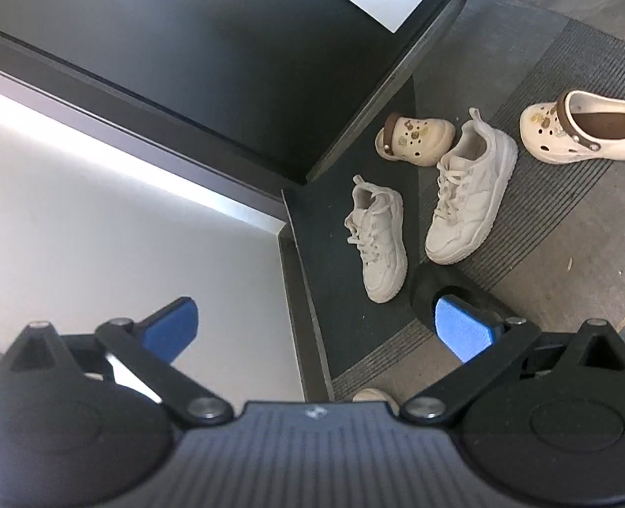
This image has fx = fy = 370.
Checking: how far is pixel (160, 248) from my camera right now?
The camera is 88.6 cm from pixel (160, 248).

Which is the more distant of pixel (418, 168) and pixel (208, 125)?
It's pixel (208, 125).

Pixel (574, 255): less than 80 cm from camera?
Yes.

